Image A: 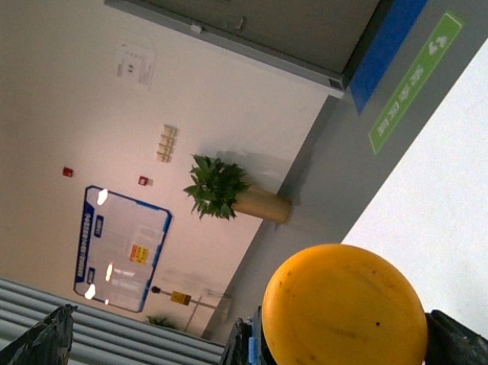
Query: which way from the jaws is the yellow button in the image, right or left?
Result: right
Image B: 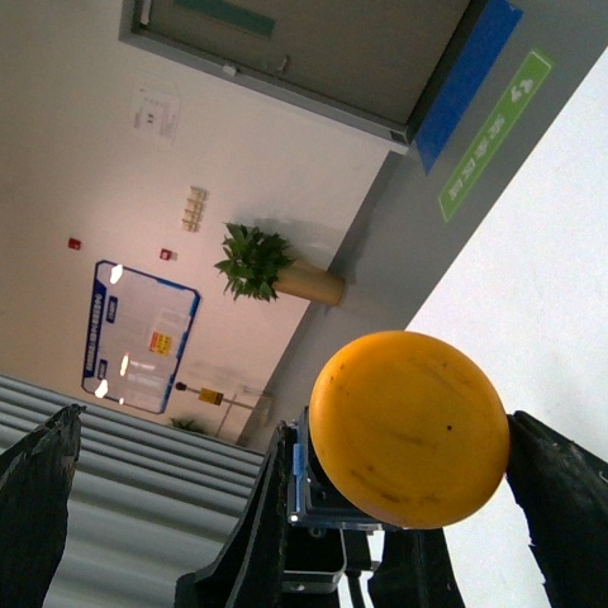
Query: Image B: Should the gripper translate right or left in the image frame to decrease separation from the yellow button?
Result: right
